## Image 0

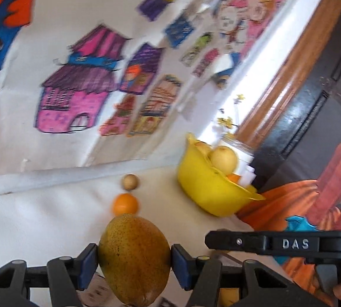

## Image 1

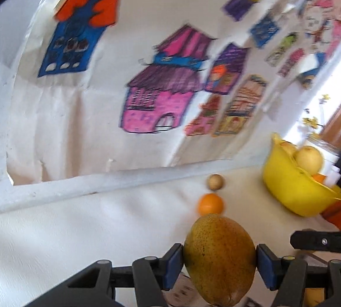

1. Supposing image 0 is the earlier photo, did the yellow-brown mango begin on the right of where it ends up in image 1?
No.
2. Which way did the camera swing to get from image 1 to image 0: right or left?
Right.
